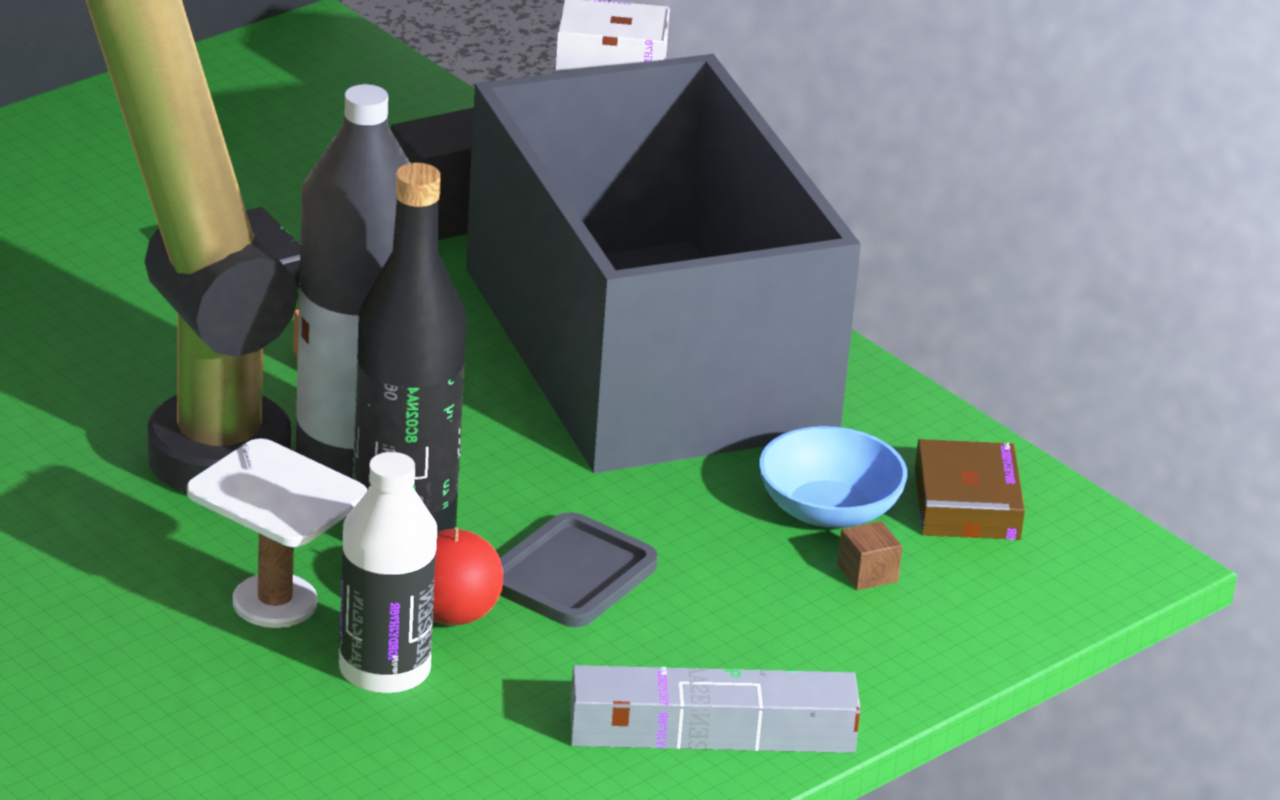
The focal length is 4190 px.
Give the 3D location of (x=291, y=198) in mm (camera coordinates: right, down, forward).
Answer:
(-285, -165, 3429)

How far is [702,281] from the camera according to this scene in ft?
10.05

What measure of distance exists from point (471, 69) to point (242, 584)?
101.06 inches

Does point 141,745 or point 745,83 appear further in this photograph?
point 745,83

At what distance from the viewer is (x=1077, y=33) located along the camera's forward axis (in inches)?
139.08

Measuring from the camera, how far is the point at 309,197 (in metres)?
2.97

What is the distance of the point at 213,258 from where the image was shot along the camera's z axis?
9.735ft

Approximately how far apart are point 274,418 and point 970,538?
521 mm

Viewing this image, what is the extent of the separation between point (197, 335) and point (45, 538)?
18.2cm

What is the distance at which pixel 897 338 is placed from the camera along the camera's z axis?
151.42 inches

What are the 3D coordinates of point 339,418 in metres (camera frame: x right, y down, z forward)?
(-0.219, 0.013, 3.046)

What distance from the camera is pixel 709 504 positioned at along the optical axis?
10.169ft

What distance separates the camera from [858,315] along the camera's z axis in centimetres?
387.8

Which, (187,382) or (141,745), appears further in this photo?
(187,382)

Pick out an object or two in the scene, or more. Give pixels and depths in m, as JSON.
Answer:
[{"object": "box", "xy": [969, 489], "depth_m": 3.088}, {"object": "bottle", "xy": [413, 354], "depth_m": 2.916}]

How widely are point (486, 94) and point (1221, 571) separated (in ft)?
2.23

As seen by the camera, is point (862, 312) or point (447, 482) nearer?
point (447, 482)

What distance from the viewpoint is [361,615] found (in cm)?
285.3
